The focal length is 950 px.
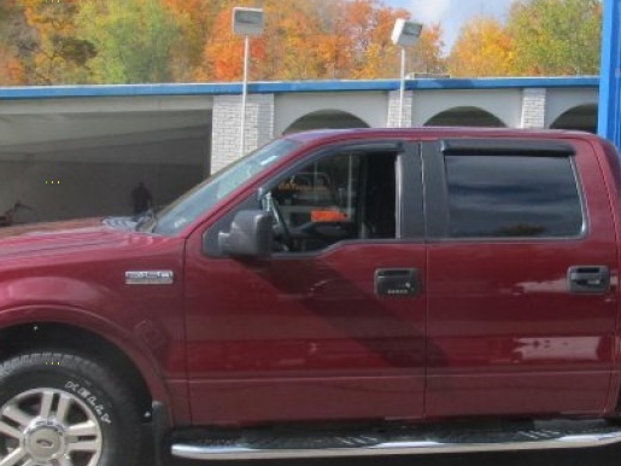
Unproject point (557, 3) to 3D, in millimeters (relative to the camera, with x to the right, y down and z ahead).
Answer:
(14064, -13126, 52657)

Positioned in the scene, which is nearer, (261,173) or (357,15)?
(261,173)

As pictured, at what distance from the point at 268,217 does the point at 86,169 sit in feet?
96.8

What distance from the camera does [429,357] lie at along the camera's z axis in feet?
15.5

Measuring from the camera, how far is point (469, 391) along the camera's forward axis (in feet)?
15.7

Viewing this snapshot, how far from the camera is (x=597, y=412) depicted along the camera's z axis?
4.89 metres

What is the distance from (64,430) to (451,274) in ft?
6.65

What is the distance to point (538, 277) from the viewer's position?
15.5 ft

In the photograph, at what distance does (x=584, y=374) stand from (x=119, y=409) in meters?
2.33

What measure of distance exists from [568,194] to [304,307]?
151cm

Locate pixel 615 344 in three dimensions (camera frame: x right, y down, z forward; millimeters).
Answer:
(1576, 580, 4765)

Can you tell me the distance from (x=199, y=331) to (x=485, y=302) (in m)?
1.42

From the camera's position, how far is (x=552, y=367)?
15.6ft

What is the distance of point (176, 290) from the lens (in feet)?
15.3

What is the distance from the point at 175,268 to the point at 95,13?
58.2 m

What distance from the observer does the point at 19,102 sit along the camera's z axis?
18.9 metres

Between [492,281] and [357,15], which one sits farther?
[357,15]

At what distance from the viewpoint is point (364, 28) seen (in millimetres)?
59274

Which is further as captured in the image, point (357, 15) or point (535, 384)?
point (357, 15)

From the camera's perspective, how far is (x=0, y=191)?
3271 centimetres

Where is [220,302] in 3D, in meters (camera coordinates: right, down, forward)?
(-0.43, 0.34, 4.68)
